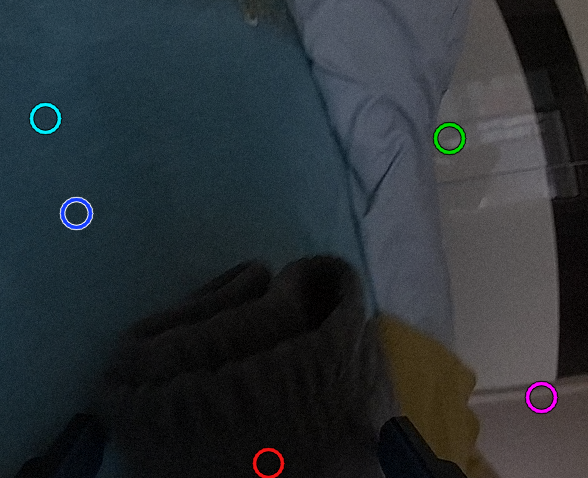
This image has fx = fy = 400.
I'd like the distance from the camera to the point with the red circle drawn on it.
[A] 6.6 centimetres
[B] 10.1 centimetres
B
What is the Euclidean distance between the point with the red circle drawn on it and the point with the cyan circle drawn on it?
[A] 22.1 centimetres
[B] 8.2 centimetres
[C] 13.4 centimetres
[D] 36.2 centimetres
C
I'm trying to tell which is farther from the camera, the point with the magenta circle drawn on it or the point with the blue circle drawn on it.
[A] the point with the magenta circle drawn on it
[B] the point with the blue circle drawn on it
A
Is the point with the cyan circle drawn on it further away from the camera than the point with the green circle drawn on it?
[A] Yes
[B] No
B
